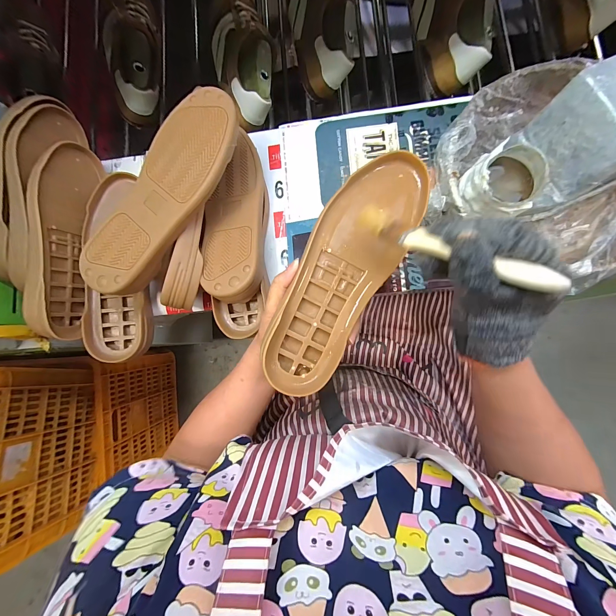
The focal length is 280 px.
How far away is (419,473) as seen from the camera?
23.0 centimetres

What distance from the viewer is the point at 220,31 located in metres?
0.441

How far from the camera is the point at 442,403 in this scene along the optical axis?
44.4cm

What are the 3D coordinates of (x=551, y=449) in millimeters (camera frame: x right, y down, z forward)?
(223, 130, 255)

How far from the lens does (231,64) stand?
428mm

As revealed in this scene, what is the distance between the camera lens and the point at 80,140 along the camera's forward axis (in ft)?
1.407

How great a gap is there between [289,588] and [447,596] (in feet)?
0.300

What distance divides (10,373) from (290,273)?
73.0 cm

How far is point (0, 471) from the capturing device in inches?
22.48

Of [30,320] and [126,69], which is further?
[126,69]

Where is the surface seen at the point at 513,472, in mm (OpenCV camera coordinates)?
(199, 160, 269)

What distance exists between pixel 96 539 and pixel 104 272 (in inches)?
9.93

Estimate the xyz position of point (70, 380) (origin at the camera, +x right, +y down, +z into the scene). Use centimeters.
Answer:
(-63.4, 19.3, 74.1)

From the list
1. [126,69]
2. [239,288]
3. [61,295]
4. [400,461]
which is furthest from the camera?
[126,69]

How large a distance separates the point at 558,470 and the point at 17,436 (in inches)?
37.20

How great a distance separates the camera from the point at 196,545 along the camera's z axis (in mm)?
187

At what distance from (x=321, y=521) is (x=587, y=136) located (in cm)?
42.6

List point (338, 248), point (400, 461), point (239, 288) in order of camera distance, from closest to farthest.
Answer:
point (400, 461) < point (338, 248) < point (239, 288)

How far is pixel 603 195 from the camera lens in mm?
351

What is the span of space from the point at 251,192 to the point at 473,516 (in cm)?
39.6

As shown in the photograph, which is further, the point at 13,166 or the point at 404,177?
the point at 13,166

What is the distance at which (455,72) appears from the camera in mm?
413

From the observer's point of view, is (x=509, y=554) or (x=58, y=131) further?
(x=58, y=131)
